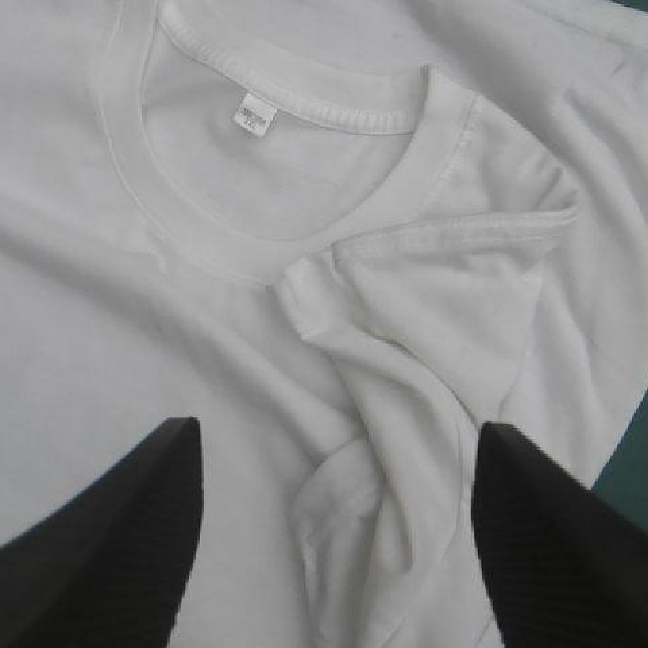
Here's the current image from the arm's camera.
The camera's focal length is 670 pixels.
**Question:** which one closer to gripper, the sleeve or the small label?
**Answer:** The sleeve

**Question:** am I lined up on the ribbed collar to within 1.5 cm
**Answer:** No

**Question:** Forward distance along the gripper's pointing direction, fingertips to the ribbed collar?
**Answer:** Approximately 19.5 cm

